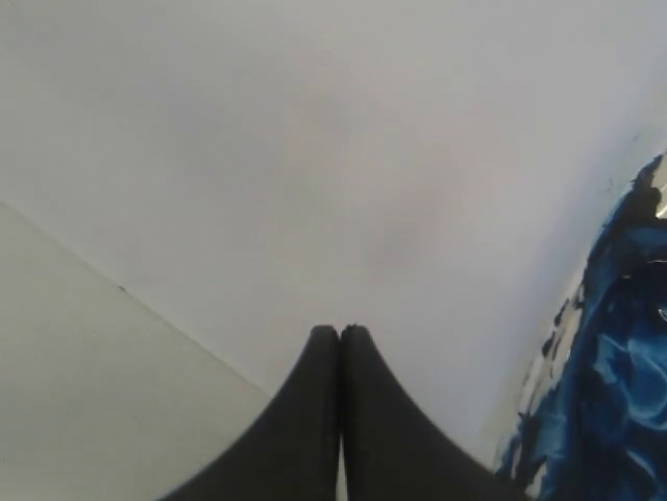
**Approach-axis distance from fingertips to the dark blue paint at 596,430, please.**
Close to 36 millimetres.

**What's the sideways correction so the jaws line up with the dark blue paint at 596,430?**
That's 86 millimetres right.

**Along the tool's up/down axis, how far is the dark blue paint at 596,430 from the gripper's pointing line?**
I'd say 51 millimetres down.

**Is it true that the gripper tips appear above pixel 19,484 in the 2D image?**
Yes.

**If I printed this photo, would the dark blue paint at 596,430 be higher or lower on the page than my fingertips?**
The dark blue paint at 596,430 is lower in the photo.

